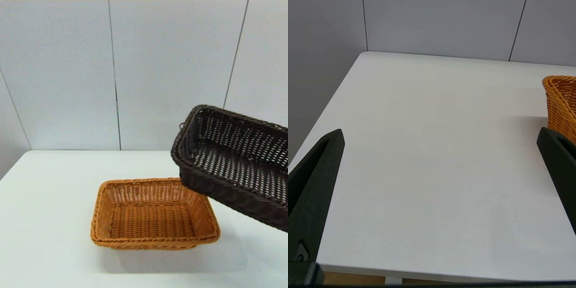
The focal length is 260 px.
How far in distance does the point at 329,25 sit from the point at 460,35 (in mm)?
341

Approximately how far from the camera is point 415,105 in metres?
0.523

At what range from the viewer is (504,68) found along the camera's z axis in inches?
27.27

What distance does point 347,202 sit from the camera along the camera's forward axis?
0.336m

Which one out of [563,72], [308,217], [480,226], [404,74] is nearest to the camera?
[308,217]

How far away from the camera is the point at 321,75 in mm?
758

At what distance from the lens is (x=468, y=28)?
2.190 feet

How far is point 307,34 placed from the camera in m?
0.675

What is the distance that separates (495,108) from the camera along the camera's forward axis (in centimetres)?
53.8

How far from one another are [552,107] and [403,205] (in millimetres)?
295

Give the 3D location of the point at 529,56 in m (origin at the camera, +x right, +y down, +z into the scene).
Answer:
(0.267, -0.242, 0.720)

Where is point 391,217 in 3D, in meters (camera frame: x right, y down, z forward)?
(-0.052, 0.093, 0.324)

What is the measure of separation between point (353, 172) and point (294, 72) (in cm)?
54.0

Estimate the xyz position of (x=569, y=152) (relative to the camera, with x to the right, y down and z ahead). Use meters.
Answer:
(0.057, 0.003, 0.107)

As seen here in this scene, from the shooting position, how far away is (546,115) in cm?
53.6

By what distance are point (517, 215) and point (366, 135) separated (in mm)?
270

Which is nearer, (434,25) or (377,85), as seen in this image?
(377,85)

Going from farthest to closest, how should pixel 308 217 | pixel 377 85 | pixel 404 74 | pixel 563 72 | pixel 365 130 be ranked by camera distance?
pixel 563 72 > pixel 404 74 > pixel 377 85 > pixel 365 130 > pixel 308 217

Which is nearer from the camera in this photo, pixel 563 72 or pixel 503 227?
pixel 503 227

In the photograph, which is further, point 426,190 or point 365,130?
point 365,130

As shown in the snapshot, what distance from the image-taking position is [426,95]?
21.89 inches

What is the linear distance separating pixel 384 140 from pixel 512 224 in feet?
0.777

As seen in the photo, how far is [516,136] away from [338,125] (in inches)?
12.64
